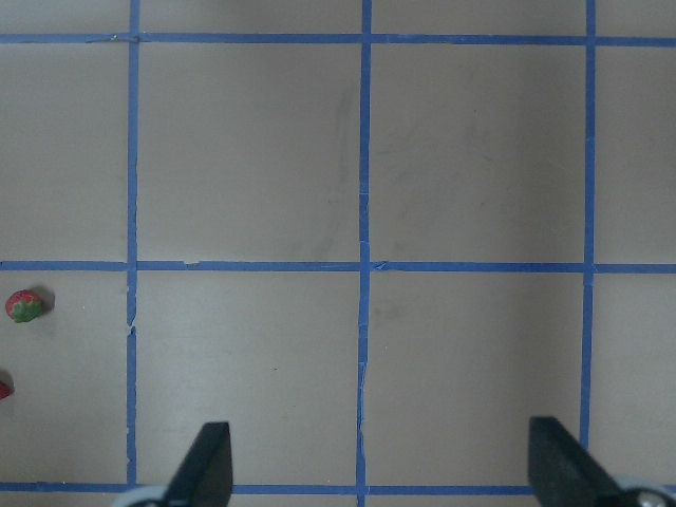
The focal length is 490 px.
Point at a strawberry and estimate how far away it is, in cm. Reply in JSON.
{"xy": [24, 303], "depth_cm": 49.6}
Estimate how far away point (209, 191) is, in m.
0.512
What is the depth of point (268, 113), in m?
0.510
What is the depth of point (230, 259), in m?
0.514
